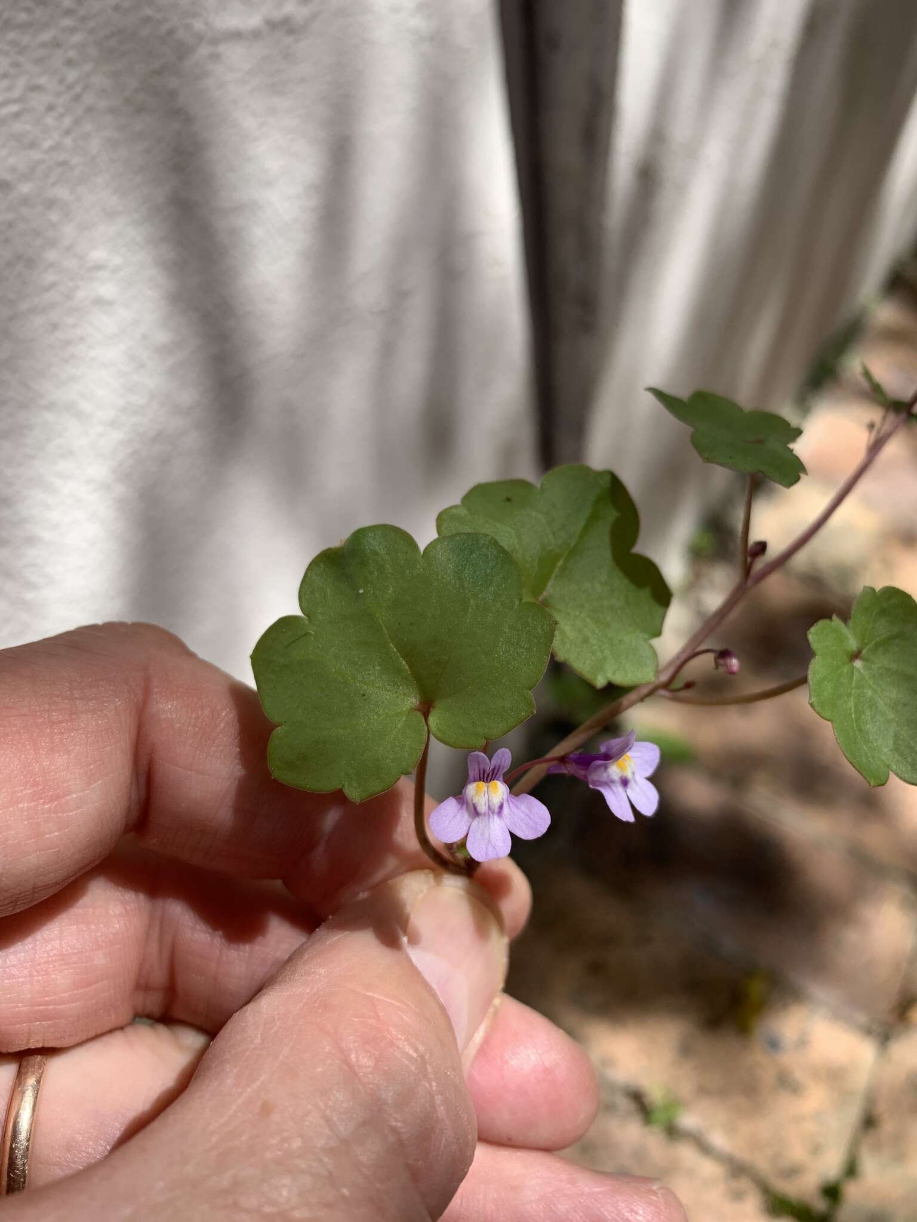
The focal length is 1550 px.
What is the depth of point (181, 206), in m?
0.166
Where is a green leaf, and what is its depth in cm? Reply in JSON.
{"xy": [396, 657], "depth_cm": 14.4}
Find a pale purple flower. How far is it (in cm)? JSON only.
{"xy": [488, 810], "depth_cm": 14.4}
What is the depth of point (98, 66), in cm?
15.0
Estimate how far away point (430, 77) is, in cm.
19.3
